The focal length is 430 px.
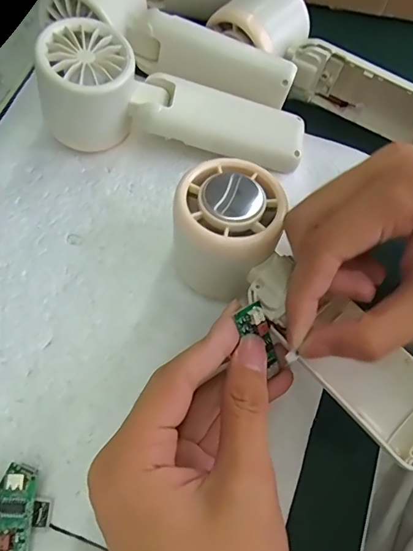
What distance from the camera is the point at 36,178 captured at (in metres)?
0.28

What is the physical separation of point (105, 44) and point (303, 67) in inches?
5.12

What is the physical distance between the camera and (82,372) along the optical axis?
23.0cm

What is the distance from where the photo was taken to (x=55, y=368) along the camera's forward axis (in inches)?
9.05

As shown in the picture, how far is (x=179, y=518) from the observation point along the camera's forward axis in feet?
0.49

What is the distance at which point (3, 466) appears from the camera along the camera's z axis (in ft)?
0.69

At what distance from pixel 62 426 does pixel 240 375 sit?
0.10 m

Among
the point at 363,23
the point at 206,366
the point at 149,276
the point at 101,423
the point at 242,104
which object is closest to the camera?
the point at 206,366

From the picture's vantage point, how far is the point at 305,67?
0.29 m

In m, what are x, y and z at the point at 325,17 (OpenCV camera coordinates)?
(0.100, -0.216, 0.364)

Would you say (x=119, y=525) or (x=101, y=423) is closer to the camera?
(x=119, y=525)

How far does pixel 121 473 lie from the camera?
157 mm

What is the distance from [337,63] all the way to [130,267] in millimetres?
193

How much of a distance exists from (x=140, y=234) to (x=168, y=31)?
5.16 inches

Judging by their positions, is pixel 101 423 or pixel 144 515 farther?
pixel 101 423

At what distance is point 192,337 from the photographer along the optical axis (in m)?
0.24

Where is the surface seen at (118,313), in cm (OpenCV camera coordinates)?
(-4.9, 2.1, 24.4)

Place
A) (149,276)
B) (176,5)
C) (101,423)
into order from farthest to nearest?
(176,5)
(149,276)
(101,423)

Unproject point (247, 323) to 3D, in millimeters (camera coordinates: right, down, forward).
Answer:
(19, 22, 198)

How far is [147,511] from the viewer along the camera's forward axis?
15.0 centimetres

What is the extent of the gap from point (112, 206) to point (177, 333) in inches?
3.55

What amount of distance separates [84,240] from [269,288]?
11.6cm

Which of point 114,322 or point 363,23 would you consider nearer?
point 114,322
